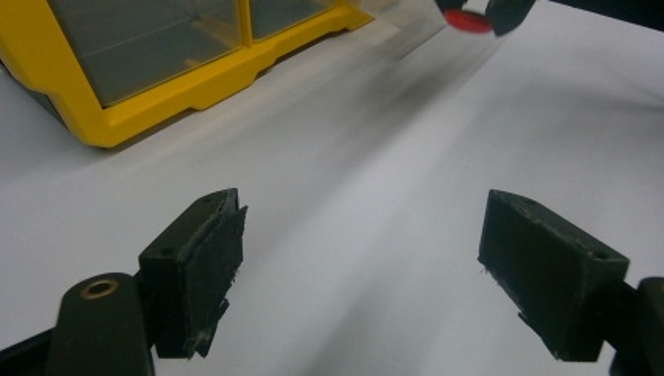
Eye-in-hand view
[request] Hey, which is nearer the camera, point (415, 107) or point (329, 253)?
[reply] Point (329, 253).
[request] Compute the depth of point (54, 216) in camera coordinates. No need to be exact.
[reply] 18cm.
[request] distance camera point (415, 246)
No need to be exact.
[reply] 19cm.
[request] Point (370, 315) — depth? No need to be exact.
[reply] 16cm.
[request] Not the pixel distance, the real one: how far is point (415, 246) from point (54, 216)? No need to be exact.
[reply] 20cm.
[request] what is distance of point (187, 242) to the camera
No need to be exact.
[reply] 7cm.
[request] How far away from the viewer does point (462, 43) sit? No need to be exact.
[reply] 36cm.
